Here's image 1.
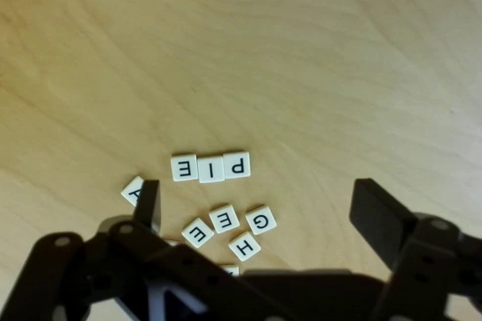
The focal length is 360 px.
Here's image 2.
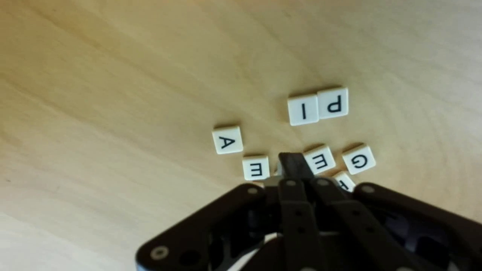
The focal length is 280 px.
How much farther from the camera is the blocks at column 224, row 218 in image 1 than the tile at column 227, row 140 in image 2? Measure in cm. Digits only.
8.0
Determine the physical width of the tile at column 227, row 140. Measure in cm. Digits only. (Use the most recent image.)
1.9
